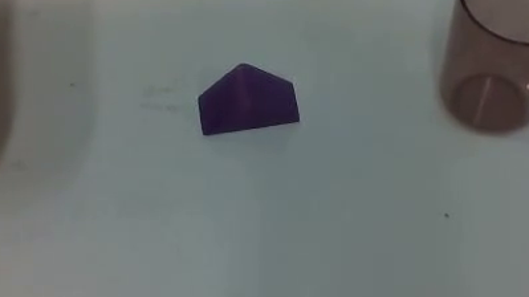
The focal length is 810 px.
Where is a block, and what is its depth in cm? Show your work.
Pixel: (247, 101)
Edge pixels: (198, 104), (294, 89)
Span in the image = sqrt((294 - 198)**2 + (104 - 89)**2) = 97 px
Real span ~ 5.9 cm
Distance = focal length * real span / span in the image = 810 * 5.9 / 97 = 49.3 cm
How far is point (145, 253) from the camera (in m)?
0.45
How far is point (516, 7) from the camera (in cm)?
44.9
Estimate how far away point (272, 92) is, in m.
0.48
